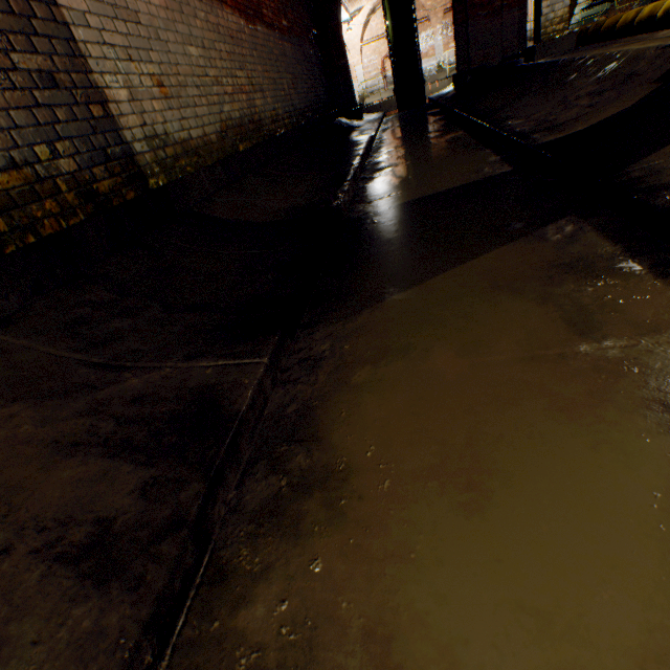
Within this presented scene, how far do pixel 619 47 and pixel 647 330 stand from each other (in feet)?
15.9

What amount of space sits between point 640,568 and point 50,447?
1653mm

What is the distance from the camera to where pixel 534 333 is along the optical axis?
1.22m

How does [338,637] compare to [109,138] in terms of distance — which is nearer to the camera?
[338,637]

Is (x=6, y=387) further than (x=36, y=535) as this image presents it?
Yes

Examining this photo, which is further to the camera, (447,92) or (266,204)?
(447,92)

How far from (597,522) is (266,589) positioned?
2.47ft

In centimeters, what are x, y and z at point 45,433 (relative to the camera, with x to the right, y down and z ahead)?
(-105, 36, 121)

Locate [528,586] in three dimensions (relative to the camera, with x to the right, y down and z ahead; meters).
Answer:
(0.38, 0.50, 0.66)

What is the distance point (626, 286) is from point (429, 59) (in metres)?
26.9

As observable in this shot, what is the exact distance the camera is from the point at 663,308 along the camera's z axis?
115 centimetres

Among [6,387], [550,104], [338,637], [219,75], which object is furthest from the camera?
[219,75]

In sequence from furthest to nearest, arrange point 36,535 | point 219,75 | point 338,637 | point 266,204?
point 219,75 → point 266,204 → point 36,535 → point 338,637

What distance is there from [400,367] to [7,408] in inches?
59.3

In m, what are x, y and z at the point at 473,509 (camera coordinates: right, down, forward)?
(0.33, 0.42, 0.80)

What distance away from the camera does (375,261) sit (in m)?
2.14

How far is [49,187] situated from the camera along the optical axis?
207 centimetres

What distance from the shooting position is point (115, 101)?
8.63ft

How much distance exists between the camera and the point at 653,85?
8.68ft

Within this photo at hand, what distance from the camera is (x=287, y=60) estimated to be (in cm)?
693

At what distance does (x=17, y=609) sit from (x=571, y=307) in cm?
186

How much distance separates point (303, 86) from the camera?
783 cm

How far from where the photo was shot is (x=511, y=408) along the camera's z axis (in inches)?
39.3
